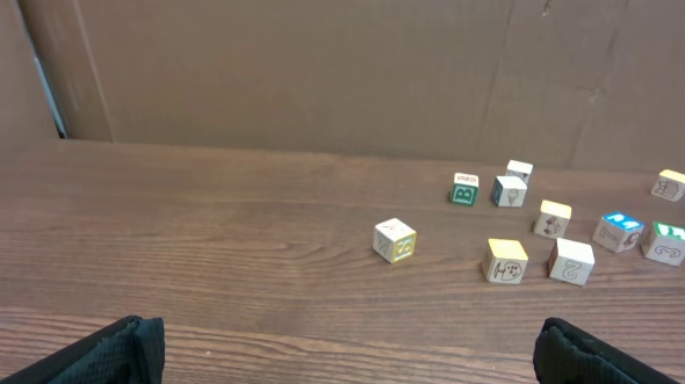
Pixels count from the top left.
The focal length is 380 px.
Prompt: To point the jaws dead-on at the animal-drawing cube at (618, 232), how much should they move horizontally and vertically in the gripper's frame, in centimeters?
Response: right: 30.3 cm, then down: 13.0 cm

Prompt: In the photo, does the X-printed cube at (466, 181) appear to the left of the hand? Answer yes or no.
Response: no

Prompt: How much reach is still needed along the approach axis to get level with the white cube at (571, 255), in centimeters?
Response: 22.5 cm

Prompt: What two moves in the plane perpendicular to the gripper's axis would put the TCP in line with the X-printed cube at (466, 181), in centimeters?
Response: right: 16.7 cm, then down: 11.2 cm

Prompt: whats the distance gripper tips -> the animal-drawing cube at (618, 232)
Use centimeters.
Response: 42.9 cm

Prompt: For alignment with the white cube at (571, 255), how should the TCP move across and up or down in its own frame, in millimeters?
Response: right: 223 mm, then down: 126 mm

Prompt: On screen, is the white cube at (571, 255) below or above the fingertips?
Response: above

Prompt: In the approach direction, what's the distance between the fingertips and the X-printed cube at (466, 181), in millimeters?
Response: 374 mm

